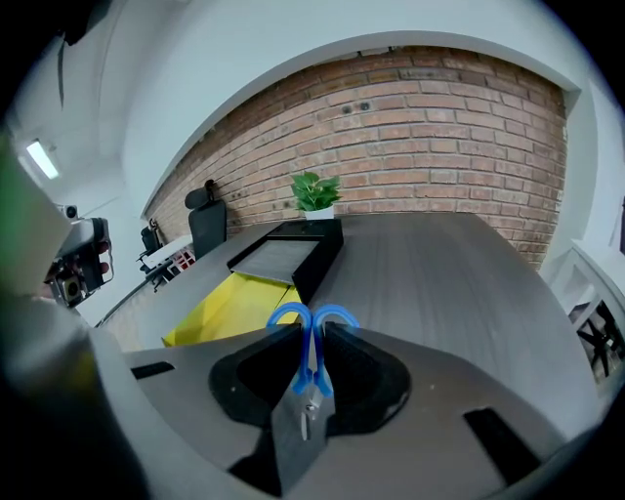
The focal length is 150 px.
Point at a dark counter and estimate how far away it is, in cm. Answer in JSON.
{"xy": [448, 263], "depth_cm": 25.5}
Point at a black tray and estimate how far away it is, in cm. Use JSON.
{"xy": [290, 257], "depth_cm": 30.8}
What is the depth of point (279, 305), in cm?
26.2
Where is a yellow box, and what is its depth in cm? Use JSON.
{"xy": [226, 311], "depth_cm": 27.0}
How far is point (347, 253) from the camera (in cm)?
37.5
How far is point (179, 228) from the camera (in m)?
1.414
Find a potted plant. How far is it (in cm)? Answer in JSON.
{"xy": [315, 194], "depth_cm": 42.8}
